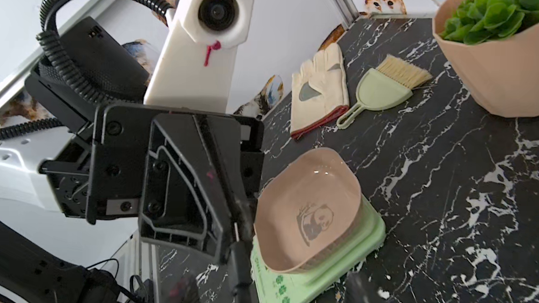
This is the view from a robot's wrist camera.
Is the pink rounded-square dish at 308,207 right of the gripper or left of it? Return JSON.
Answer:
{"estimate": "right"}
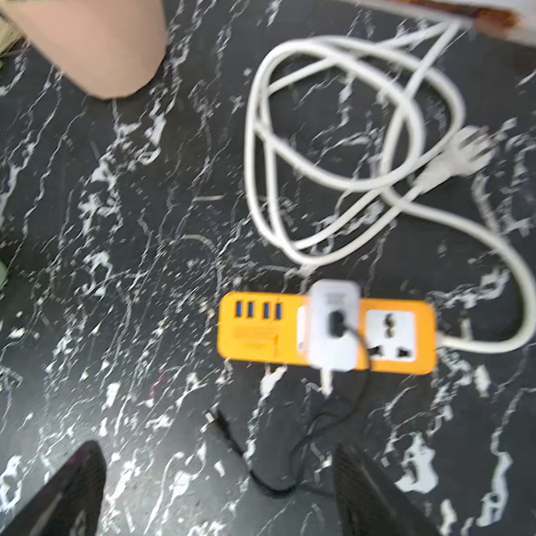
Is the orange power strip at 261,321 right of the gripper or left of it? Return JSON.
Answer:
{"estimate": "right"}
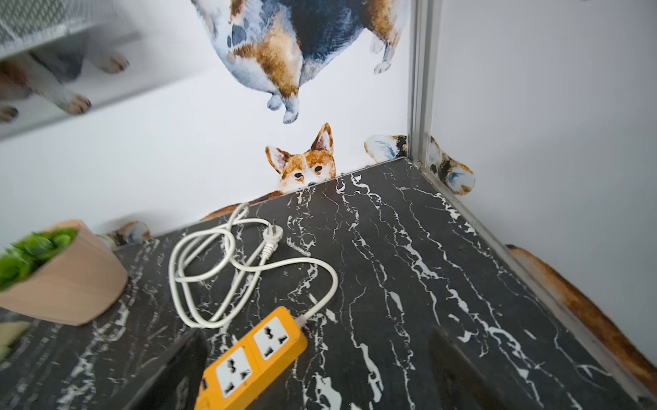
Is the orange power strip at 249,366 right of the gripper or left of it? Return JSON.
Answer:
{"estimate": "left"}
